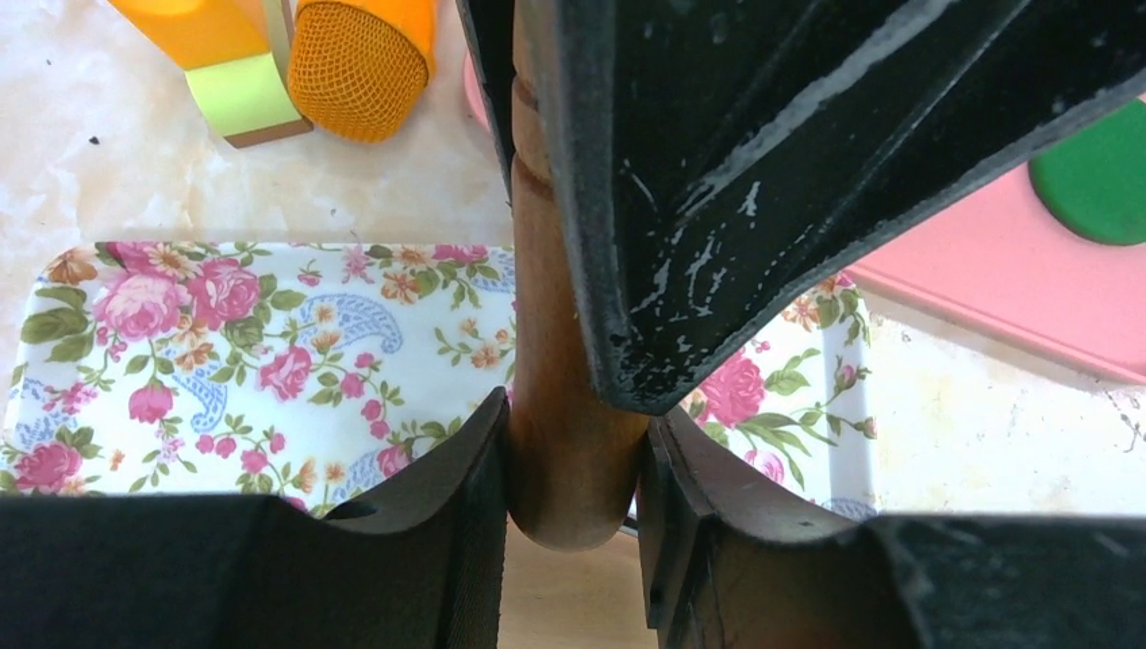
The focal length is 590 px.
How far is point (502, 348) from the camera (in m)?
0.217
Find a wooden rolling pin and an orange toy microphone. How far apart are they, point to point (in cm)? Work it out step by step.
Wooden rolling pin: pixel (575, 438), depth ≈ 10.3 cm
Orange toy microphone: pixel (364, 39), depth ≈ 19.3 cm
Gap across the image ≈ 13.5 cm
Depth gap = 19.3 − 10.3 = 9.0 cm
Total distance = √(gap across the image² + depth gap²) = √(13.5² + 9.0²) = 16.2 cm
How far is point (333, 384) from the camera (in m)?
0.214
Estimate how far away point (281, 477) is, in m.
0.207
